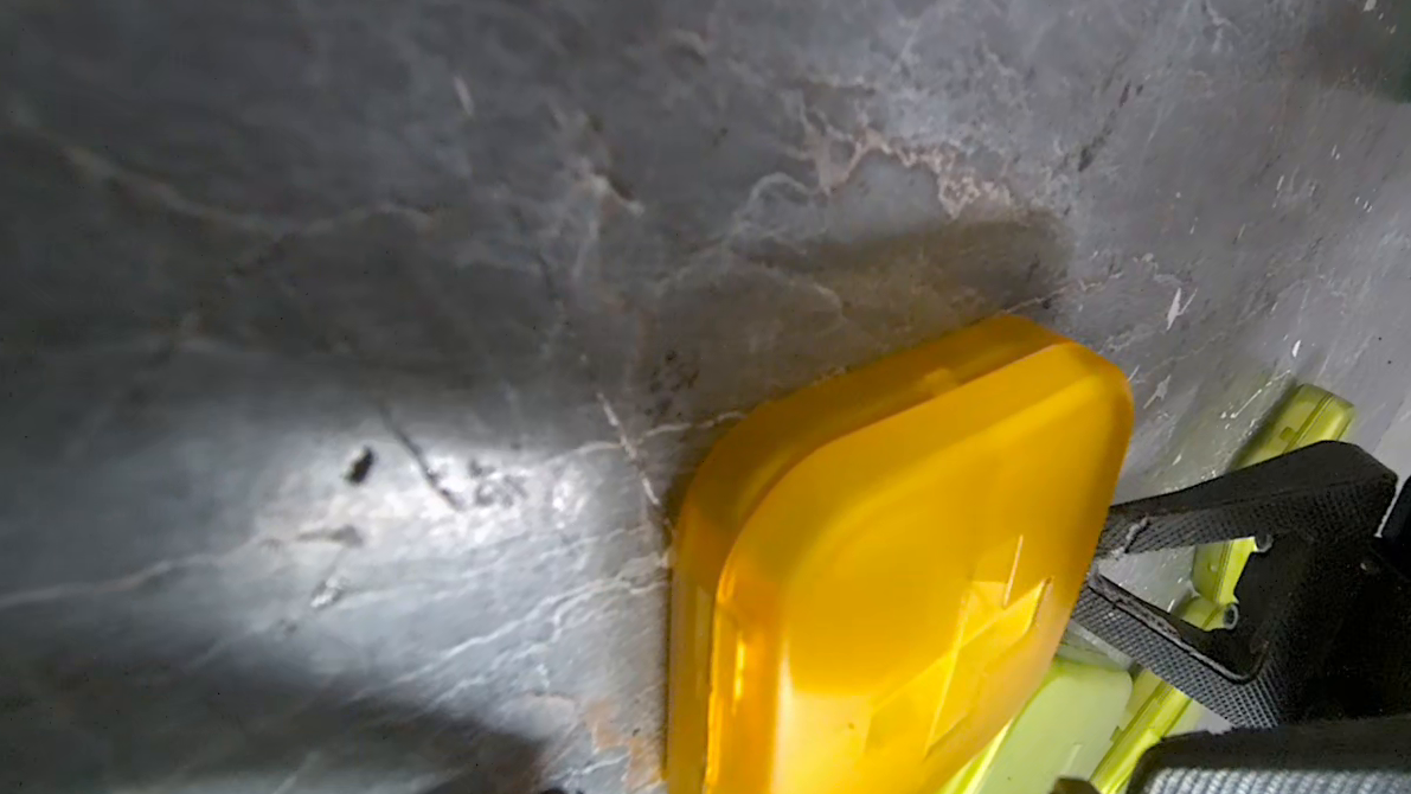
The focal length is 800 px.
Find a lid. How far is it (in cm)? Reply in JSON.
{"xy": [897, 506], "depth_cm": 8.5}
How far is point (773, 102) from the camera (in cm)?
7.5
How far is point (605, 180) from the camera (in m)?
0.067
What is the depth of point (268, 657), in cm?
6.5
